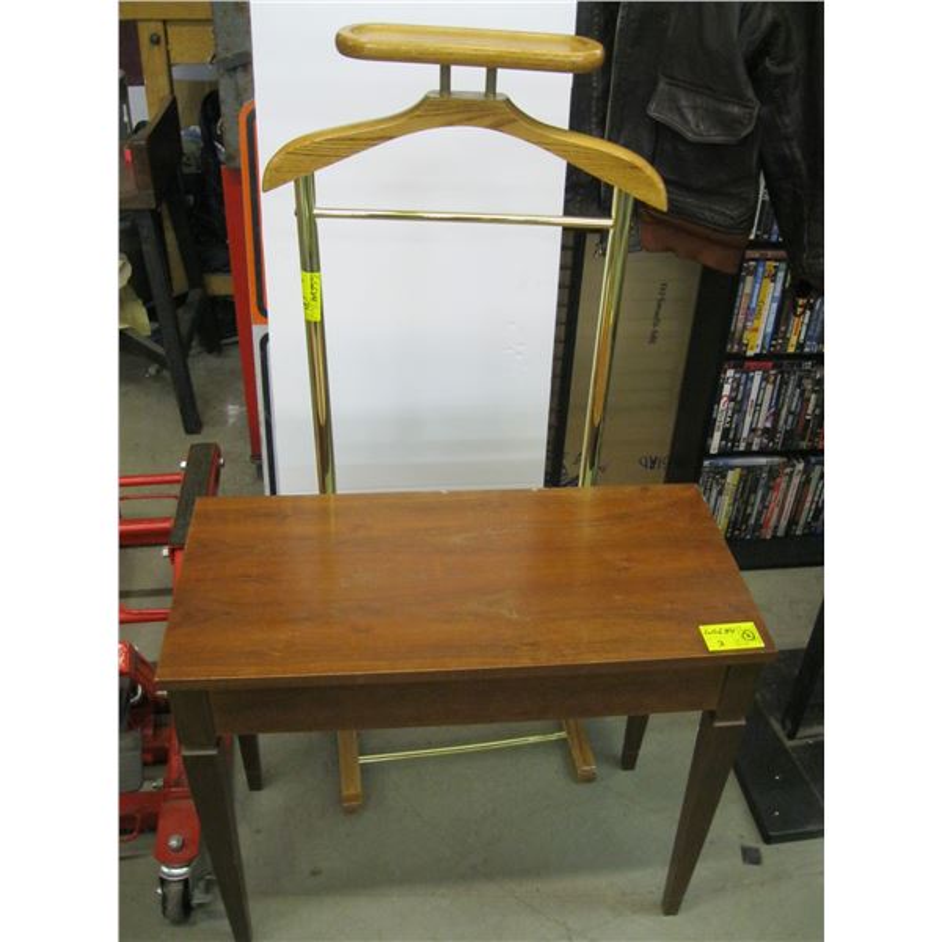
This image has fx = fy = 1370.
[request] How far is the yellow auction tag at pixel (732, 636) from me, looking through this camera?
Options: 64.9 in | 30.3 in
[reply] 64.9 in
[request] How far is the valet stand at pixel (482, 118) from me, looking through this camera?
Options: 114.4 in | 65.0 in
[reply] 65.0 in
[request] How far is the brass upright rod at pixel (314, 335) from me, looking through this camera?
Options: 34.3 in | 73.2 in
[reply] 73.2 in
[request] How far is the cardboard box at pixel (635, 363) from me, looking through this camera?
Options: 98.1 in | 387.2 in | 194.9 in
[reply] 98.1 in
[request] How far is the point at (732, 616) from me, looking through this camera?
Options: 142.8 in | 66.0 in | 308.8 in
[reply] 66.0 in
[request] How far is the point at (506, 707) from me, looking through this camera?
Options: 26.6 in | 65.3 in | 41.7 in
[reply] 65.3 in
